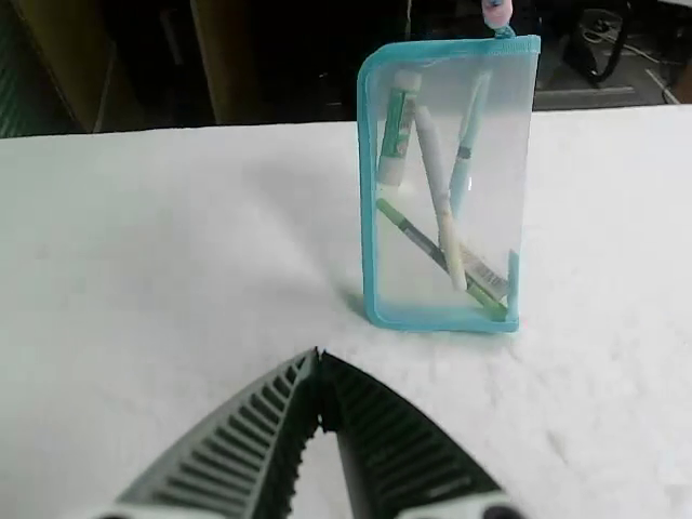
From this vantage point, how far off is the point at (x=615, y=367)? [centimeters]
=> Close to 36.5 centimeters.
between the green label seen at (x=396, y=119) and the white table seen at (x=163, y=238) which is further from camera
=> Farther: the white table
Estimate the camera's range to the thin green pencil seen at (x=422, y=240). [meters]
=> The depth is 0.355 meters.
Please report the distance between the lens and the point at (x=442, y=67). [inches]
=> It's 11.6 inches away.
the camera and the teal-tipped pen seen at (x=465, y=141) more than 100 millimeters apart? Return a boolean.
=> true
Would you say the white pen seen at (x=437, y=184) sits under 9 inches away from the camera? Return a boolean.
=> false
